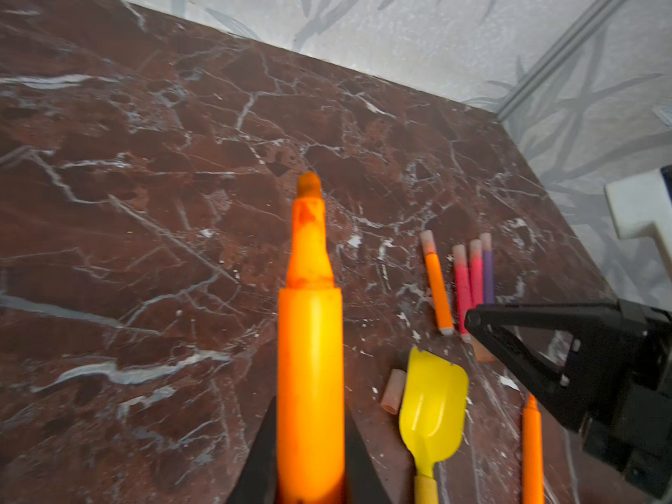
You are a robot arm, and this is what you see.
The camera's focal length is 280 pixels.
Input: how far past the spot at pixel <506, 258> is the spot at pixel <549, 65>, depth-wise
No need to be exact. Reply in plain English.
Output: From the camera, the spot at pixel <549, 65> is more distant than the spot at pixel <506, 258> by 244 millimeters.
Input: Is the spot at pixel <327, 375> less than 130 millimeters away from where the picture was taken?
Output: yep
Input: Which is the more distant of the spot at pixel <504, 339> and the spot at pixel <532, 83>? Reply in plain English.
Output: Measured from the camera, the farther of the spot at pixel <504, 339> and the spot at pixel <532, 83> is the spot at pixel <532, 83>.
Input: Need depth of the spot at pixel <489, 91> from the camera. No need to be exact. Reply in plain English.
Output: The z-distance from the camera to the spot at pixel <489, 91> is 782 millimeters.
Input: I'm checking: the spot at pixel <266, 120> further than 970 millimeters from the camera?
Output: nope
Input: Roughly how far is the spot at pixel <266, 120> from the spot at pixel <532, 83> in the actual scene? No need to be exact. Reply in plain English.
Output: The distance from the spot at pixel <266, 120> to the spot at pixel <532, 83> is 738 millimeters.
